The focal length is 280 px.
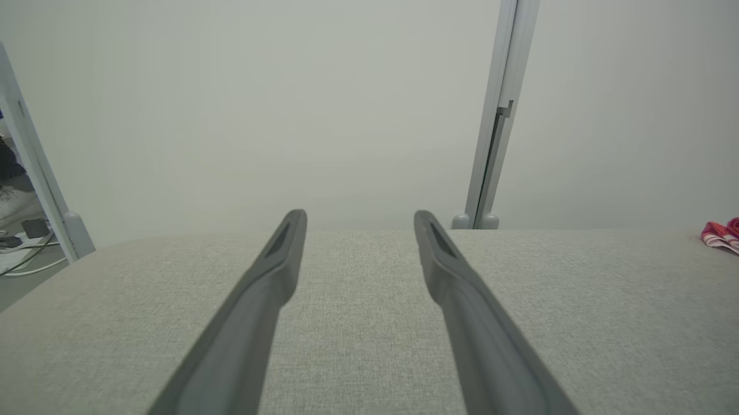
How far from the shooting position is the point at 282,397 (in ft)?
0.594

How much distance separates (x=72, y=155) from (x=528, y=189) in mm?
1061

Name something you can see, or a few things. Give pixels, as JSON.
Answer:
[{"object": "floor", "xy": [20, 287]}, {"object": "garment", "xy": [718, 236]}]

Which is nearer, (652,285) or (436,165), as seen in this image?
(652,285)

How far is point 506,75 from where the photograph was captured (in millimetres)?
560

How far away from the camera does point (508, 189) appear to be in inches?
26.24

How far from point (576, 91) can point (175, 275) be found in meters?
0.753

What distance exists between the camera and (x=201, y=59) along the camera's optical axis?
1.768ft

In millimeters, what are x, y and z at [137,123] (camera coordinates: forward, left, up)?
(590, 493, 163)

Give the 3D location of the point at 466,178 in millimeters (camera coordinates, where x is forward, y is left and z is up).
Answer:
(651, -224, 48)

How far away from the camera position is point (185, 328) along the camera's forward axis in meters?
0.233

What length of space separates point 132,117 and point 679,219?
1.336 metres

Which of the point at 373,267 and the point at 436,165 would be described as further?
the point at 436,165

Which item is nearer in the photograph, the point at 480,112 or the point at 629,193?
the point at 480,112

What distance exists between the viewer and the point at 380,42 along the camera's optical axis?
1.737ft

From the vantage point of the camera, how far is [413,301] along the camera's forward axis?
256 mm

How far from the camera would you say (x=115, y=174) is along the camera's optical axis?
64.1 cm

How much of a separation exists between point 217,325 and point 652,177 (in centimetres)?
93.0
